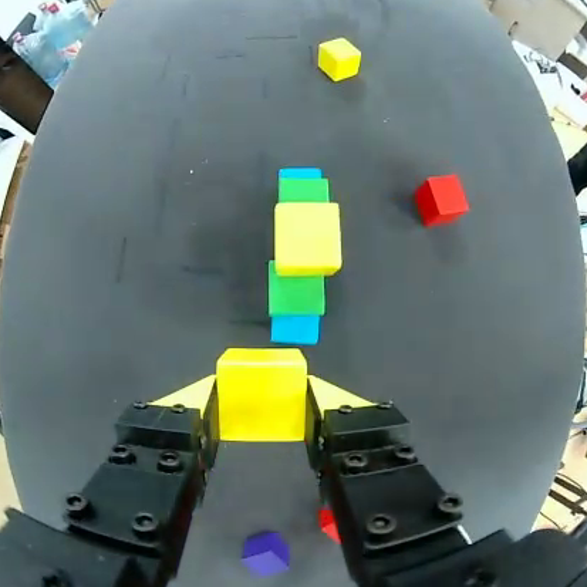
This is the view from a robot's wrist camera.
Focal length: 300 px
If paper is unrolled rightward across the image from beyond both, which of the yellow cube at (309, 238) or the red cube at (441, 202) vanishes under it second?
the red cube

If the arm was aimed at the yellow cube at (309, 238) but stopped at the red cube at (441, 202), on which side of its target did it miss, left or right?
right

